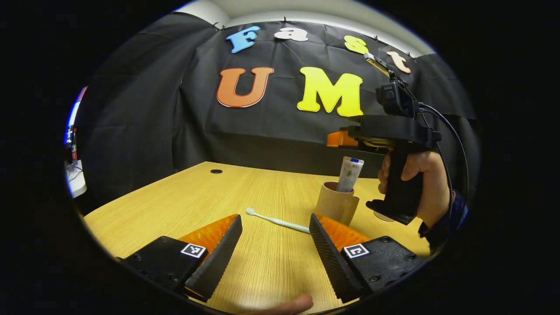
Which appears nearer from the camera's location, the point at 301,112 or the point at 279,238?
the point at 279,238

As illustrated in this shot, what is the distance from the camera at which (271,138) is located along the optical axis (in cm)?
63.1

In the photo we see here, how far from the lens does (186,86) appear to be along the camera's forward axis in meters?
0.54

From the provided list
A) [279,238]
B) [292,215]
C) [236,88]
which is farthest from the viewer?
[236,88]

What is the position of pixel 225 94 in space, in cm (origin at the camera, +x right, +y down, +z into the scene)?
(-27.1, -39.0, 60.7)

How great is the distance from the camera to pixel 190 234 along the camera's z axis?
0.09 m

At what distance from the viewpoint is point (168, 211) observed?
212mm

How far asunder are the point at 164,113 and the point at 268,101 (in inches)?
21.57

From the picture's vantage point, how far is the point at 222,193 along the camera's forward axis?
356 millimetres

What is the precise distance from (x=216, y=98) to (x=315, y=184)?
66.7 cm

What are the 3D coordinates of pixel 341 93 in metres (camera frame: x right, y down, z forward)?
(0.319, -0.386, 0.580)

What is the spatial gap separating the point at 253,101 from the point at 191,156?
46.0 centimetres

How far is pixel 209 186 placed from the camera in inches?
15.00

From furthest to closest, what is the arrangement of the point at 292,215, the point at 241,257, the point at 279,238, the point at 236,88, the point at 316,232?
the point at 236,88
the point at 292,215
the point at 279,238
the point at 241,257
the point at 316,232

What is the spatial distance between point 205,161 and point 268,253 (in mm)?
643

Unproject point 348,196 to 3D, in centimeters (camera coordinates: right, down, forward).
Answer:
(13.2, 7.6, 23.5)

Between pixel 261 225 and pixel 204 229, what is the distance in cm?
17.1

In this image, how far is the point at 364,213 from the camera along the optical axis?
0.31 m

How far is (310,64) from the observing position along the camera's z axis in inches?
22.30

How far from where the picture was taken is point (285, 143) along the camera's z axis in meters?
0.63

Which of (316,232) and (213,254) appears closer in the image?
(213,254)

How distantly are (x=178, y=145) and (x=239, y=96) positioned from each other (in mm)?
443
